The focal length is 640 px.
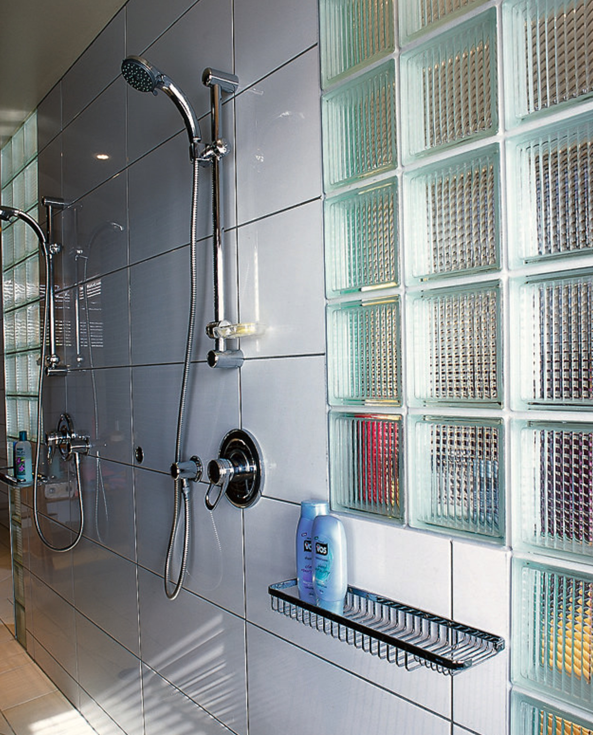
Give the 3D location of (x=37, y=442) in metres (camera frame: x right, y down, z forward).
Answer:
(-1.05, 0.31, 2.61)

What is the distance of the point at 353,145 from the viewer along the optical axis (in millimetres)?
1198

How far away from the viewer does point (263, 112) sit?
1413 millimetres

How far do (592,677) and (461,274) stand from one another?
0.59m

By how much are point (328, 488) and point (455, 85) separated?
0.75 m

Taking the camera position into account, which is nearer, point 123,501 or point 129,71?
point 129,71

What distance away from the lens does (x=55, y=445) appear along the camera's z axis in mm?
2470

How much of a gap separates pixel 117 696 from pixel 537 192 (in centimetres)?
206

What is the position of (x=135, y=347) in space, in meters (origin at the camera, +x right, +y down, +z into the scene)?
(-0.49, -0.06, 1.96)

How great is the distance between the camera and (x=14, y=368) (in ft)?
10.0

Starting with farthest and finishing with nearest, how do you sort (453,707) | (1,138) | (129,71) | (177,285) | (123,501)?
(1,138) > (123,501) > (177,285) > (129,71) > (453,707)

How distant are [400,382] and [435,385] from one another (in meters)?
0.07

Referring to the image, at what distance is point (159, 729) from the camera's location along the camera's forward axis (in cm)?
189

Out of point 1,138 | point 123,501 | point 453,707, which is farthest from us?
point 1,138

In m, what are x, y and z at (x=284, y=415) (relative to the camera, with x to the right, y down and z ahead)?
(-0.02, 0.10, 1.36)

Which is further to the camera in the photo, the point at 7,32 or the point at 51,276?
the point at 51,276

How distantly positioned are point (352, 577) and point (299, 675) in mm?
305

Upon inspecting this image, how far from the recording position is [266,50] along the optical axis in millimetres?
1399

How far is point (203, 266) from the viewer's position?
1.63 meters

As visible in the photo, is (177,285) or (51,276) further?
(51,276)

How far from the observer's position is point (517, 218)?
919 mm

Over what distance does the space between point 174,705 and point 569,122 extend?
5.76ft

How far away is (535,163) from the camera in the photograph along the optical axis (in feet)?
2.98
